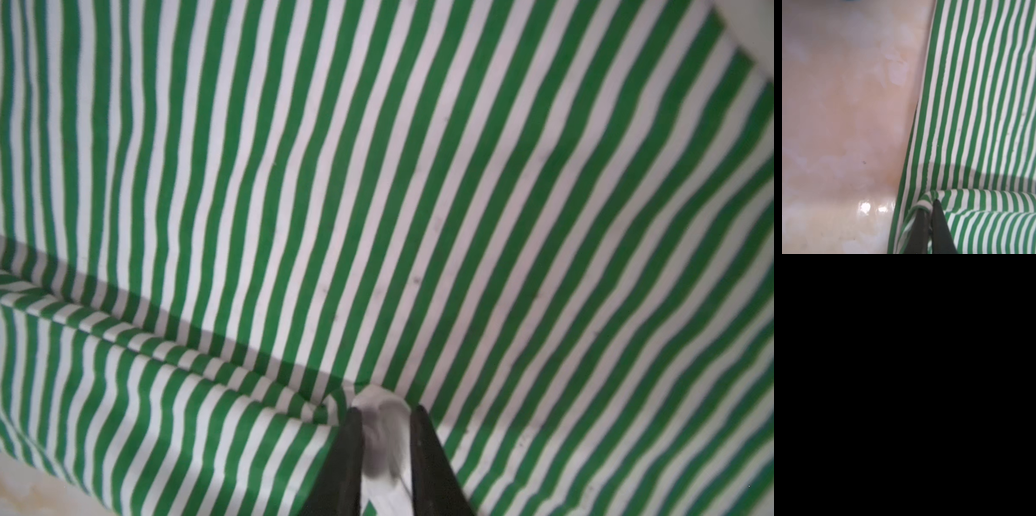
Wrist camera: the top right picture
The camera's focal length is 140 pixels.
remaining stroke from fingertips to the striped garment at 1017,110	4.6 centimetres
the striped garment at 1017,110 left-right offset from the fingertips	7.2 centimetres to the right
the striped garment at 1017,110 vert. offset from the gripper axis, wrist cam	4.7 centimetres up
